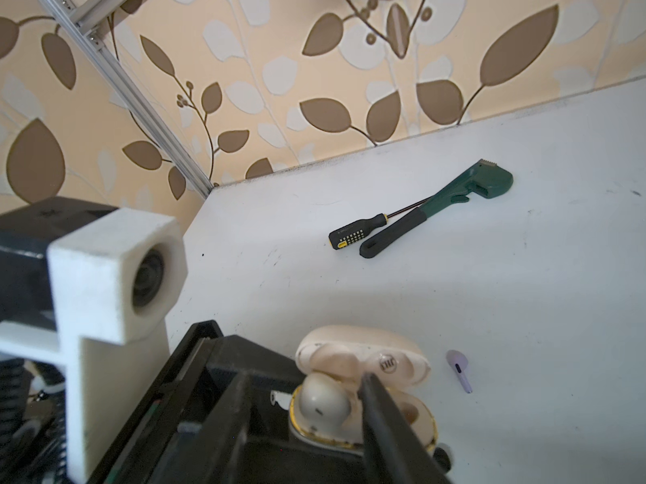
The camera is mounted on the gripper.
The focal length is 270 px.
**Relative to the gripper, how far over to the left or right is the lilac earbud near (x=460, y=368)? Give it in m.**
Right 0.149 meters

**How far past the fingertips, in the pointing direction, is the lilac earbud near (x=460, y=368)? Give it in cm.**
Around 11.4 centimeters

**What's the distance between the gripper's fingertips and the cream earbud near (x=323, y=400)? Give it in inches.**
Around 0.4 inches

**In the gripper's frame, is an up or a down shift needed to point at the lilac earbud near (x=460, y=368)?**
Down

